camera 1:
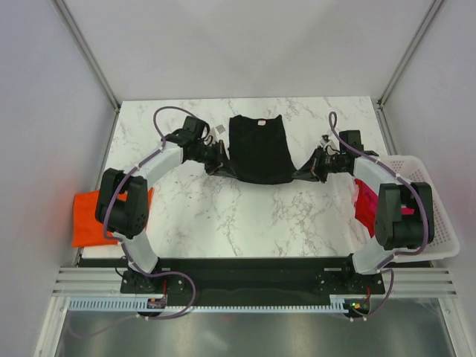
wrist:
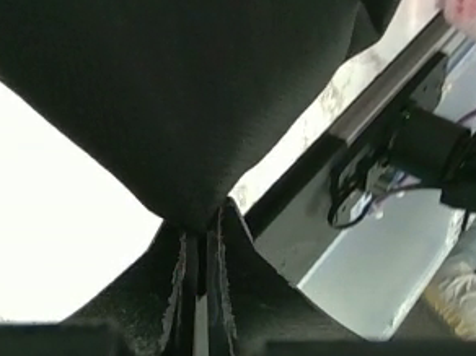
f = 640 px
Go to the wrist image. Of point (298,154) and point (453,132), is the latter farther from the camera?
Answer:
yes
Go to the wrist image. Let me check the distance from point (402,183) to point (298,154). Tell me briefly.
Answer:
18.8 centimeters or so.
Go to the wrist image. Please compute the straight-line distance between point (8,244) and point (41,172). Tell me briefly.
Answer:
Straight line: 3.5 centimeters.
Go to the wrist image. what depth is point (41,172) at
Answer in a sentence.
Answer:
I'd say 26.9 centimeters.
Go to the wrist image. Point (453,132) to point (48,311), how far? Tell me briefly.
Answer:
Roughly 38.2 centimeters in a straight line.
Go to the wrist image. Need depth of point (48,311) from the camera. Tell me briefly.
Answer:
Estimated at 31.6 centimeters.
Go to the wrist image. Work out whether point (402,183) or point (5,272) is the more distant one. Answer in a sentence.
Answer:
Point (402,183) is the farther one.
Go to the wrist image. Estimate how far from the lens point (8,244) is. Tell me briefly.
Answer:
Looks like 27.3 centimeters.
